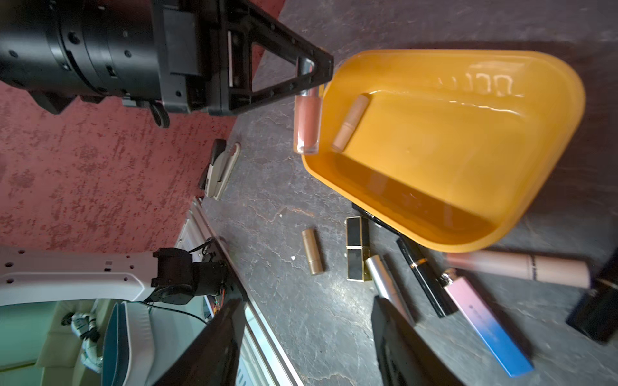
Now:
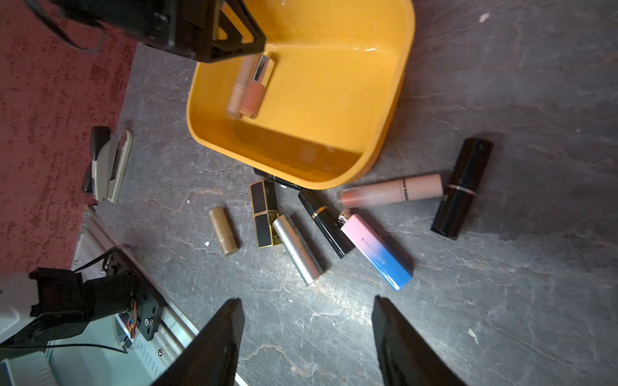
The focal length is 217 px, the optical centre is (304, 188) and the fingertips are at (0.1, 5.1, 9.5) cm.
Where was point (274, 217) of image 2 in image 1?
[367, 254]
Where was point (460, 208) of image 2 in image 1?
[617, 312]
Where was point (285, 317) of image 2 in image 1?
[363, 354]
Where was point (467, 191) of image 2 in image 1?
out of view
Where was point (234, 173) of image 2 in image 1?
[328, 200]
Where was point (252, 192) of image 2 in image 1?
[348, 225]
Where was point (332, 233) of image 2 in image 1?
[432, 289]
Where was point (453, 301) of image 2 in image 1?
out of view
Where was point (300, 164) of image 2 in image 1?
[402, 209]
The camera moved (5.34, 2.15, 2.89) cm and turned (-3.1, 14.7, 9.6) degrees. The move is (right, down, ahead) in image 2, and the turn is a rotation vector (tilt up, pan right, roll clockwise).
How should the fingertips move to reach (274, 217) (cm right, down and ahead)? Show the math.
Match in image 1: (367, 254)
Lens distortion: small
Corrected for the turn = (367, 254) rotated by (3.1, -14.7, -9.6) degrees = (318, 233)
Disparity in x = 318 − 274 = 44 px
Pixels from centre = 318 − 304 = 14 px
Depth = (focal length × move right − pixels from centre × move ahead) / disparity = (217 × 5.34 − 14 × 2.89) / 44 = (1158.78 − 40.46) / 44 = 1118.32 / 44 = 25.4 cm
Right of the camera ≈ -3.5 cm
Down from the camera ≈ 3.1 cm
From the fingertips = (right, down, depth) − fingertips = (-3.5, 3.1, 25.4) − (0.1, 5.1, 9.5) = (-3.6, -2.0, 15.9) cm
Between the fingers? no
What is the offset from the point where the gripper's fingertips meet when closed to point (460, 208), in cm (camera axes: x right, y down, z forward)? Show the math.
Match in image 1: (617, 312)
Lens distortion: small
Corrected for the turn = (617, 312) rotated by (3.1, -14.7, -9.6) degrees = (496, 233)
Disparity in x = 496 − 460 = 36 px
Pixels from centre = 496 − 304 = 192 px
Depth = (focal length × move right − pixels from centre × move ahead) / disparity = (217 × 5.34 − 192 × 2.89) / 36 = (1158.78 − 554.88) / 36 = 603.9 / 36 = 16.8 cm
Right of the camera ≈ 12.1 cm
Down from the camera ≈ 1.4 cm
From the fingertips = (right, down, depth) − fingertips = (12.1, 1.4, 16.8) − (0.1, 5.1, 9.5) = (12.0, -3.7, 7.3) cm
Between the fingers? no
